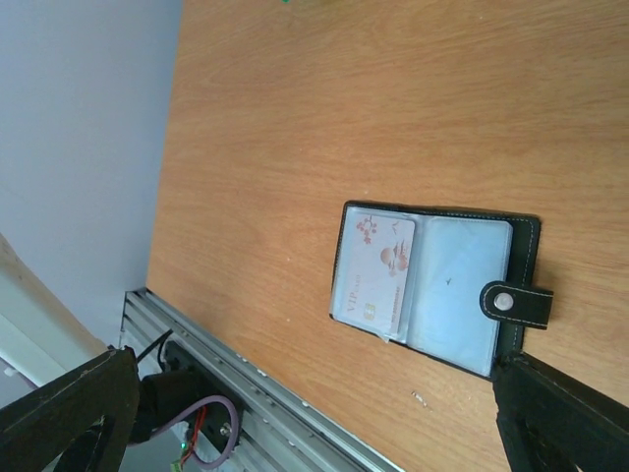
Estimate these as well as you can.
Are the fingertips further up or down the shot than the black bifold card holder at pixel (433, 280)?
down
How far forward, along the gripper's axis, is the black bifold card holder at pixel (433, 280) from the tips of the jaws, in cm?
15.5
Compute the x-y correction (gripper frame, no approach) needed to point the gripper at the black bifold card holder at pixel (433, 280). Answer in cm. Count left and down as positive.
-8.2, 7.4
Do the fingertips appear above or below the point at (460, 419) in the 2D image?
above
